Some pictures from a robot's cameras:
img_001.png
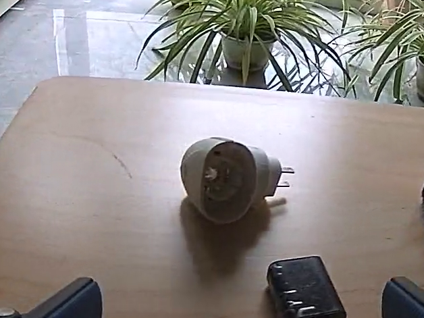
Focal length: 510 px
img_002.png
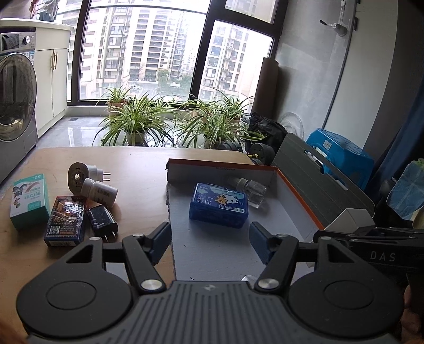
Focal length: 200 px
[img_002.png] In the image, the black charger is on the left.
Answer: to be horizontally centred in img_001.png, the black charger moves left.
